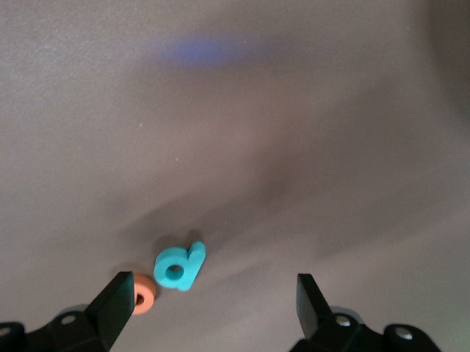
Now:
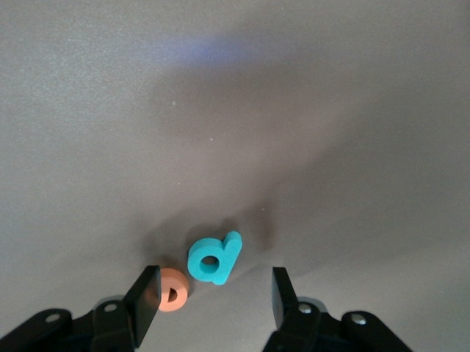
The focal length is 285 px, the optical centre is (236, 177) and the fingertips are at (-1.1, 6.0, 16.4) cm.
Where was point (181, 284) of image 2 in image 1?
[148, 289]
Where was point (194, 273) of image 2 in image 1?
[160, 280]
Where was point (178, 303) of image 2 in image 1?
[145, 306]
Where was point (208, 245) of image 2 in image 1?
[173, 255]
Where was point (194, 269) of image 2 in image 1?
[160, 276]
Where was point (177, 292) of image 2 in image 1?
[144, 297]
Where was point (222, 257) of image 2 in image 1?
[186, 266]
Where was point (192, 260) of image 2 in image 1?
[158, 268]
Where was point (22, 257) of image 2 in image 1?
out of view
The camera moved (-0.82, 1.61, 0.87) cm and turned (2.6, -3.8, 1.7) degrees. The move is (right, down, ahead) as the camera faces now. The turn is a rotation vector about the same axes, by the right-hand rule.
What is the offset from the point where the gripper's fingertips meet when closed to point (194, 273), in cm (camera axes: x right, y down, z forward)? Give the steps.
Same point in image 1: (160, 280)
Lens distortion: small
With the camera's turn undone = (160, 280) rotated by (-2.6, 3.8, -1.7) degrees = (182, 295)
Parallax in y = 295 - 273 = 22 px
Pixels from centre = 295 - 177 = 118 px
Depth = (focal length * move down - pixels from centre * move ahead) / parallax = (285 * 1.61 - 118 * 0.87) / 22 = (458.85 - 102.66) / 22 = 356.19 / 22 = 16.2 cm
Right of the camera = (x - centre x) * depth / focal length = (194 - 236) * 16.2 / 285 = -2.4 cm
Down from the camera = (y - centre y) * depth / focal length = (273 - 177) * 16.2 / 285 = 5.5 cm
Offset = (right, down, depth) - fingertips = (-2.4, 5.5, 16.2) - (-1.1, 6.0, 16.4) = (-1.3, -0.5, -0.2) cm
Would closing now pinch that exact spot? yes
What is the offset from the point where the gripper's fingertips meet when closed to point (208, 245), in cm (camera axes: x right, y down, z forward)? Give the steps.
Same point in image 1: (173, 255)
Lens distortion: small
With the camera's turn undone = (173, 255) rotated by (-2.6, 3.8, -1.7) degrees = (194, 270)
Parallax in y = 270 - 245 = 25 px
Pixels from centre = 270 - 177 = 93 px
Depth = (focal length * move down - pixels from centre * move ahead) / parallax = (285 * 1.61 - 93 * 0.87) / 25 = (458.85 - 80.91) / 25 = 377.94 / 25 = 15.1 cm
Right of the camera = (x - centre x) * depth / focal length = (208 - 236) * 15.1 / 285 = -1.5 cm
Down from the camera = (y - centre y) * depth / focal length = (245 - 177) * 15.1 / 285 = 3.6 cm
Offset = (right, down, depth) - fingertips = (-1.5, 3.6, 15.1) - (-1.1, 6.0, 16.4) = (-0.4, -2.4, -1.3) cm
Would closing now pinch that exact spot? no
